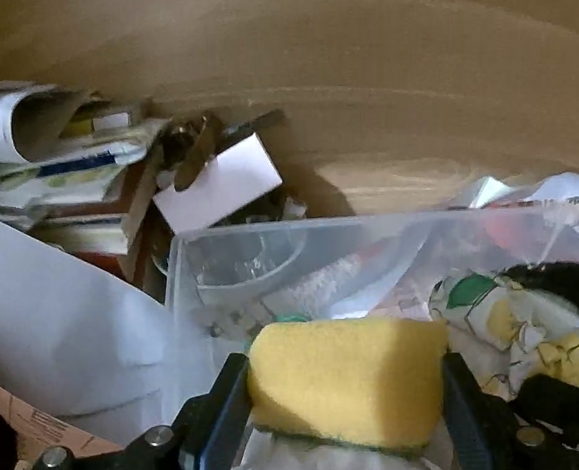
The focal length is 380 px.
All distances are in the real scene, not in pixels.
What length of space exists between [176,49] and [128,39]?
3.7 centimetres

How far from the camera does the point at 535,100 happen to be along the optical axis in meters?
0.27

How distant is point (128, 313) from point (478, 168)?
30.4cm

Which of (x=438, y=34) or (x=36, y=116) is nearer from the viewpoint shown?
(x=36, y=116)

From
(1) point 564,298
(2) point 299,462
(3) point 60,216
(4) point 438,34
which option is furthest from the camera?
(4) point 438,34

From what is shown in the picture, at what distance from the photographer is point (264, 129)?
27.6 centimetres

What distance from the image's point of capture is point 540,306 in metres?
0.13

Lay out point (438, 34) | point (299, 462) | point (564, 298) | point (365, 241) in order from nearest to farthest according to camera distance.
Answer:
point (299, 462) → point (564, 298) → point (365, 241) → point (438, 34)

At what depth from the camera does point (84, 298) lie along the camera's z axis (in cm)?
17.2

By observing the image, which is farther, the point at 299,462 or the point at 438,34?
the point at 438,34

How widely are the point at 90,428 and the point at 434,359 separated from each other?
17.5 cm

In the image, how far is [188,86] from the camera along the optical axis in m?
0.25

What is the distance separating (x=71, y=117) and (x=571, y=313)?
28.4 cm

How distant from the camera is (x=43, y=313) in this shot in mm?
156

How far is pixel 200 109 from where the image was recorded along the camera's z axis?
26.1cm

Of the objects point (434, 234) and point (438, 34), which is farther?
point (438, 34)

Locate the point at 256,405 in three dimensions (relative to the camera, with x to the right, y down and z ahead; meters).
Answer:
(-0.011, 0.051, 0.106)

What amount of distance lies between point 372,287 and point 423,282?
40 mm

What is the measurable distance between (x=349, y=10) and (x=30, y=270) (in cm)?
24.5

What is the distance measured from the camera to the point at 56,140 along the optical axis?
176mm

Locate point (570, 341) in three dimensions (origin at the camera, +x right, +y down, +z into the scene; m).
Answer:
(0.105, 0.039, 0.111)

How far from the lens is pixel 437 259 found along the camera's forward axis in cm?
24.0

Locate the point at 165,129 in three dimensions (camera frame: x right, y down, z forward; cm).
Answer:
(-7.8, -6.5, 22.1)
